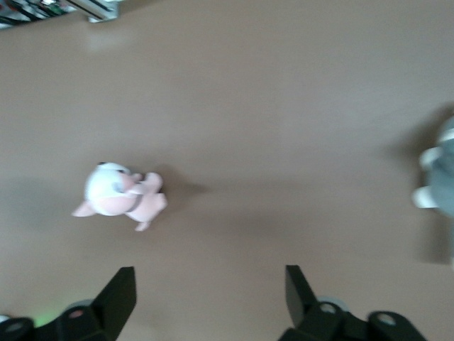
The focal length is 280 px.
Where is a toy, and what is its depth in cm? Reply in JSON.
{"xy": [115, 192], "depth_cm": 54.3}
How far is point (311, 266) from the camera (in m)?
0.587
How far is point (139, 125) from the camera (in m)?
0.694
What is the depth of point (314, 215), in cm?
57.5
